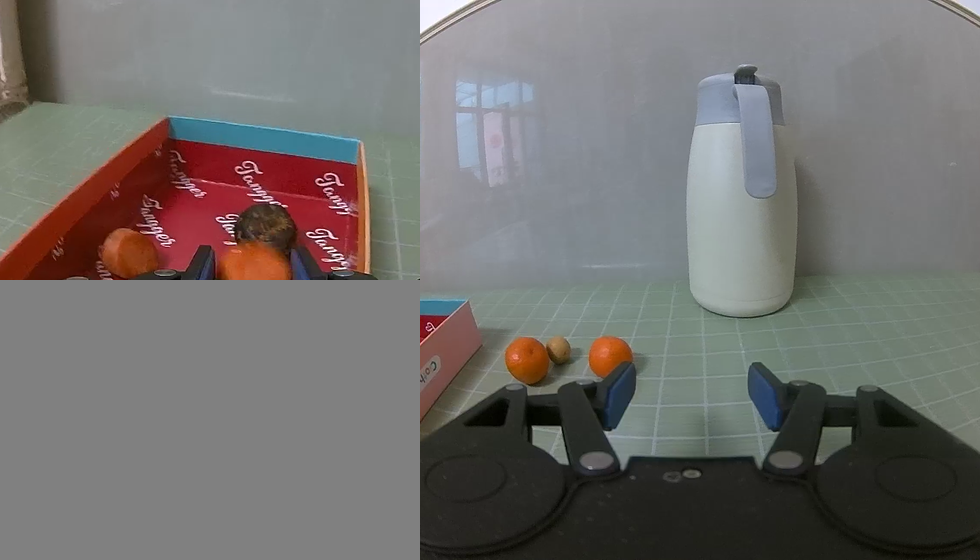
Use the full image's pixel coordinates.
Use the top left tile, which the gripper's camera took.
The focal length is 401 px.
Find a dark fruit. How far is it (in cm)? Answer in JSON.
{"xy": [266, 227], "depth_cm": 24.9}
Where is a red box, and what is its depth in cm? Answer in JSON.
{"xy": [126, 192], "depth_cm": 27.5}
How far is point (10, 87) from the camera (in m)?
0.528
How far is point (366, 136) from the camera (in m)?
0.450
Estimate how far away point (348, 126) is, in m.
0.495
